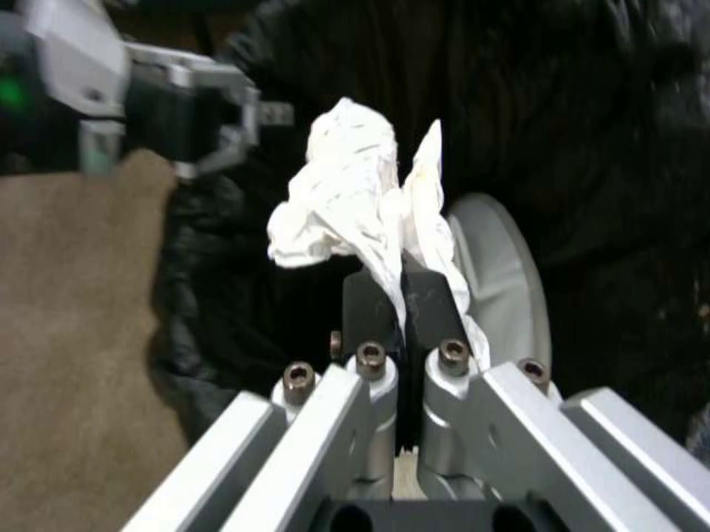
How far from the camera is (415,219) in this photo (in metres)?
0.132

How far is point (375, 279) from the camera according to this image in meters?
0.121
